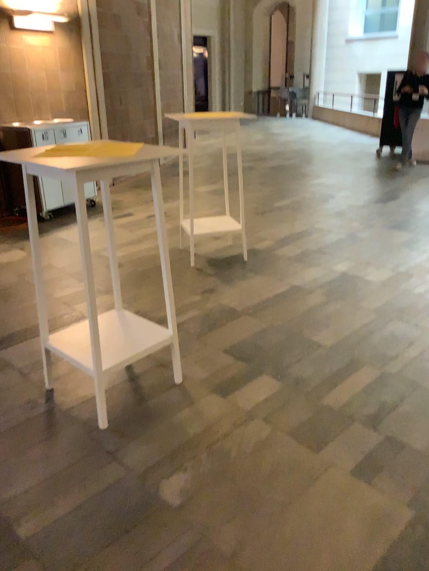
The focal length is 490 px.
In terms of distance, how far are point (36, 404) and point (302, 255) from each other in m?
2.65

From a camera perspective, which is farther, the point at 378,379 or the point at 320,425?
the point at 378,379

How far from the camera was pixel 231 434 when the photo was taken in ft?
7.14

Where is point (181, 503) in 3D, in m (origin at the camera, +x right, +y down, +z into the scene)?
(-0.12, 0.81, 1.83)

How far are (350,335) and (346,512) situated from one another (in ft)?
4.37

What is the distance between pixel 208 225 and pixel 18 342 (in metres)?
1.75

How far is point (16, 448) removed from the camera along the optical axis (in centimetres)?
212

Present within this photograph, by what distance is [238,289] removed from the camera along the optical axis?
11.9 feet

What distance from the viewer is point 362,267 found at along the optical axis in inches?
158

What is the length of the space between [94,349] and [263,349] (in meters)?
1.08

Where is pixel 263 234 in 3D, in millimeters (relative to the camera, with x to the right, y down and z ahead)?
(485, -498, 4808)

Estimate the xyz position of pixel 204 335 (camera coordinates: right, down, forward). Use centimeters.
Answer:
(-6, 31, 299)

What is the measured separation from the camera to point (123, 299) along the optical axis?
3.63 metres

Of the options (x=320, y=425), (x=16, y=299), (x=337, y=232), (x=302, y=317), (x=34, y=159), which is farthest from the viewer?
(x=337, y=232)

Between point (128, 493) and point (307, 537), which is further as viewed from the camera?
point (128, 493)

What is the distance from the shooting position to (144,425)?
2.24 meters

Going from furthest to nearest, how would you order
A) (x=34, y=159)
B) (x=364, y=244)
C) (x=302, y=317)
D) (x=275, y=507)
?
(x=364, y=244) → (x=302, y=317) → (x=34, y=159) → (x=275, y=507)

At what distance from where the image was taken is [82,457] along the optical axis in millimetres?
2061

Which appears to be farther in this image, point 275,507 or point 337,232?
point 337,232

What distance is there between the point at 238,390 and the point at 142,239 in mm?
2672

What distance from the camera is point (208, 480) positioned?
1930mm

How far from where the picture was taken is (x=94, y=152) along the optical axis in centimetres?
202

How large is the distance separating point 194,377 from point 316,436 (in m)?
0.73
